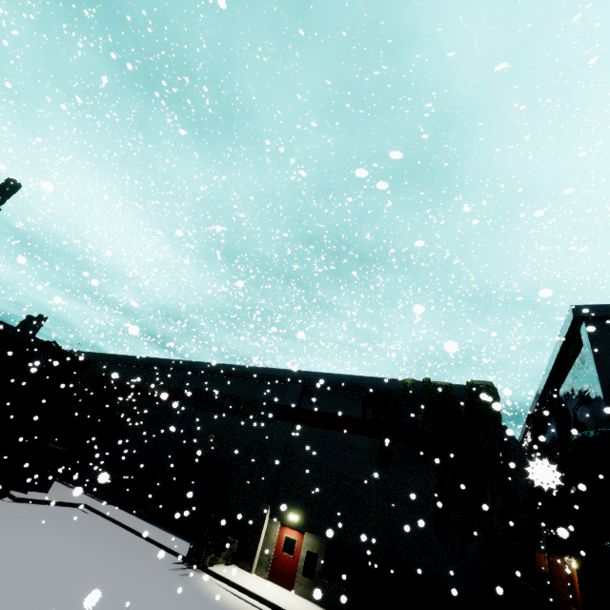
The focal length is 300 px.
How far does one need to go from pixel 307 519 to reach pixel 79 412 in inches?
965

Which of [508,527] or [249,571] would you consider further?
[249,571]

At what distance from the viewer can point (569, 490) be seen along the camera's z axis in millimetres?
19516

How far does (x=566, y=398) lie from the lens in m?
20.9

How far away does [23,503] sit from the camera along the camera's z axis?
54.4ft

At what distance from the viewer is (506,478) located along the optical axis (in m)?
14.5

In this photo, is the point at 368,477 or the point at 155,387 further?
the point at 155,387

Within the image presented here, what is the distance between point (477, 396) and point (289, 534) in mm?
12104

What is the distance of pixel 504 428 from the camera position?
14414 mm

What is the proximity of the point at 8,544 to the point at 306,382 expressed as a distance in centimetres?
1473

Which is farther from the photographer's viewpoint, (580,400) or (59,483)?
(59,483)

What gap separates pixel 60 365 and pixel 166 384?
761cm

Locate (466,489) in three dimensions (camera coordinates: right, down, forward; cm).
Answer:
(733, 837, 1384)

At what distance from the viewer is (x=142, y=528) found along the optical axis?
57.7ft

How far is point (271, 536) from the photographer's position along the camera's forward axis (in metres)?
16.1

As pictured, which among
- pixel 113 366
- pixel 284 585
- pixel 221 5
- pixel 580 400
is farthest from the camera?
pixel 113 366

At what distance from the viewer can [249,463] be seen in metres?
18.9

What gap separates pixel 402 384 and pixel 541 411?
17.9m

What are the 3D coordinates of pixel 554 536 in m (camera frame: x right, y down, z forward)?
(20.67, 19.17, 25.30)

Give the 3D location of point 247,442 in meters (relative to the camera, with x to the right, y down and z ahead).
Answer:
(-3.74, 8.93, 19.77)

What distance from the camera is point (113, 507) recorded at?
2055cm

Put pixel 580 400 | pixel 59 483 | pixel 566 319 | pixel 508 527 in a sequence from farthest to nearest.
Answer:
pixel 59 483, pixel 580 400, pixel 566 319, pixel 508 527

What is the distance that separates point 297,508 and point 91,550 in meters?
9.34
